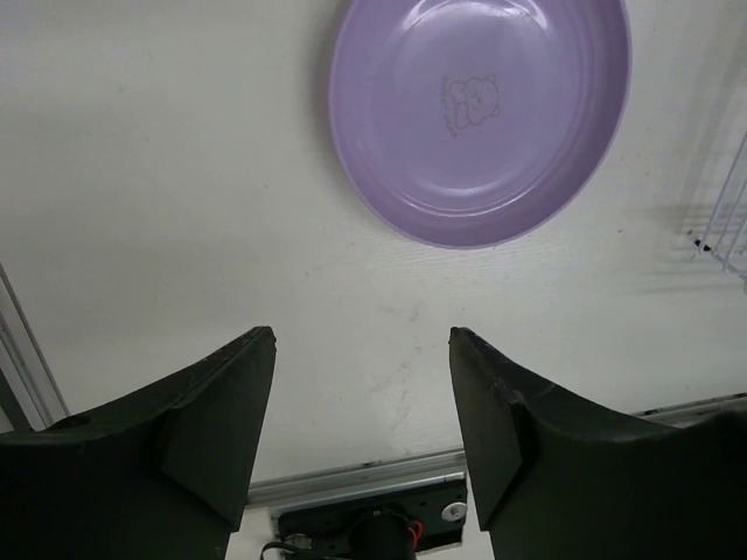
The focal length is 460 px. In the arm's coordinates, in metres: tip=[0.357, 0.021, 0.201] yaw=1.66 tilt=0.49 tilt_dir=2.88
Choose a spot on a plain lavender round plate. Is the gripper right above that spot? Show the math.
Plain lavender round plate: at (475, 110)
Going straight down, the gripper lands at: (319, 198)
Error right in the image ≈ 0.107 m
Error up in the image ≈ 0.056 m
Image right, in the arm's axes = (cos(yaw), sin(yaw)) = (cos(1.66), sin(1.66)) = (-0.089, 0.996)
Image up, in the arm's axes = (-sin(yaw), cos(yaw)) = (-0.996, -0.089)
Move = error right × image right + error up × image up = 0.107 × (-0.089, 0.996) + 0.056 × (-0.996, -0.089) = (-0.065, 0.102) m
Target = tip + move = (0.357, 0.021) + (-0.065, 0.102) = (0.292, 0.123) m
Length of the move = √((-0.065)² + 0.102²) = 0.121 m
Lined up (within 0.02 m)? 0.121 ≥ 0.02, so no
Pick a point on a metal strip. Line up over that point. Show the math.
Metal strip: at (369, 478)
Going straight down, the gripper lands at: (319, 198)
Error right in the image ≈ 0.033 m
Error up in the image ≈ -0.289 m
Image right, in the arm's axes = (cos(yaw), sin(yaw)) = (cos(1.66), sin(1.66)) = (-0.089, 0.996)
Image up, in the arm's axes = (-sin(yaw), cos(yaw)) = (-0.996, -0.089)
Move = error right × image right + error up × image up = 0.033 × (-0.089, 0.996) + (-0.289) × (-0.996, -0.089) = (0.285, 0.059) m
Target = tip + move = (0.357, 0.021) + (0.285, 0.059) = (0.642, 0.080) m
Length of the move = √(0.285² + 0.059²) = 0.291 m
Lined up already (within 0.02 m)? 0.291 ≥ 0.02, so no
